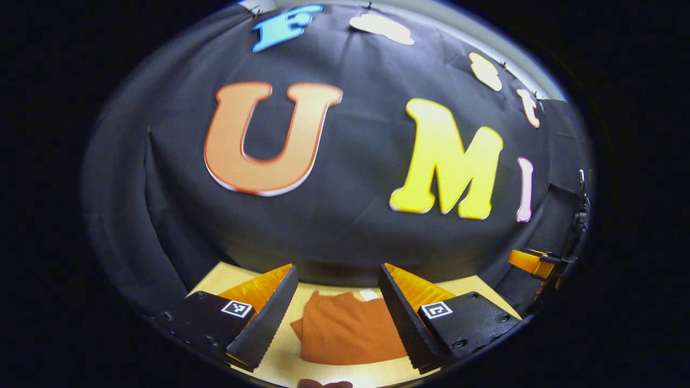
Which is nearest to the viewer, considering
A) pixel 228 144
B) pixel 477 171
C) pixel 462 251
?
pixel 228 144

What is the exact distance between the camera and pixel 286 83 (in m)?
0.320

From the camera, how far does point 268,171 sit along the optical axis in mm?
357

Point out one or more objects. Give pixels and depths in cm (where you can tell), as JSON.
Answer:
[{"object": "black cloth wall", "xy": [350, 237], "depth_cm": 40.4}, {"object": "rust-orange garment", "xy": [347, 334]}, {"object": "small white tag", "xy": [369, 294], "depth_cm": 47.2}, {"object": "pale wooden table", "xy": [280, 361]}]

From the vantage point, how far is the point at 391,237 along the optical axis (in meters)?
0.409

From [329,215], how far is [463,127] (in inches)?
18.10

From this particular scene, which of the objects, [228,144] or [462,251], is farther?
[462,251]

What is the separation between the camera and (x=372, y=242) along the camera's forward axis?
0.411m

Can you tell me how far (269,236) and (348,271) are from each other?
9.44 inches

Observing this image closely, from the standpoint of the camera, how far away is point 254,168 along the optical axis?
0.352 m

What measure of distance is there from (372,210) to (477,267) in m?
0.589

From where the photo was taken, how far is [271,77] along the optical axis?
311mm

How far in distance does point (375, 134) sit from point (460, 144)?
241 millimetres

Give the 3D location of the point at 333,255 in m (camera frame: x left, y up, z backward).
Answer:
(0.026, -0.171, -0.417)

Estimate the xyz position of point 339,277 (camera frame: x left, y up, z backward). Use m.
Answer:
(0.011, -0.265, -0.450)

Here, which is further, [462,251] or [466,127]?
[462,251]

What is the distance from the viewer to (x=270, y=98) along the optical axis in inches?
12.79

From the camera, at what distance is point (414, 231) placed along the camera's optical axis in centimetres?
40.9
